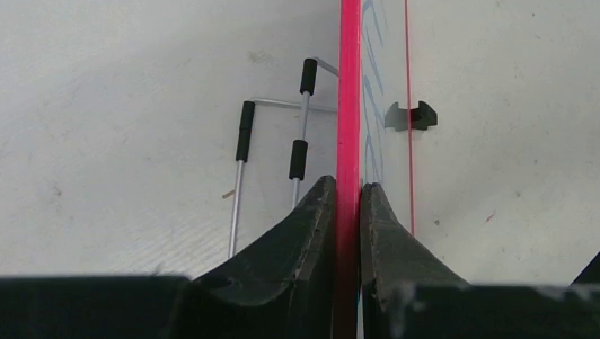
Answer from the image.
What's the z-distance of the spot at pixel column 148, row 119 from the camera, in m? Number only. 0.422
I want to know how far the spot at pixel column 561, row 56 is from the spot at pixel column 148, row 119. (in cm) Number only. 44.0
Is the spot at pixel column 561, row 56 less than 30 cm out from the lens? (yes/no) no
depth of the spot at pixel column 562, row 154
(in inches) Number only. 18.9
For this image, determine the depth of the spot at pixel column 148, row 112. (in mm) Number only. 424
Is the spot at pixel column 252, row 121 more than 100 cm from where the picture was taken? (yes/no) no
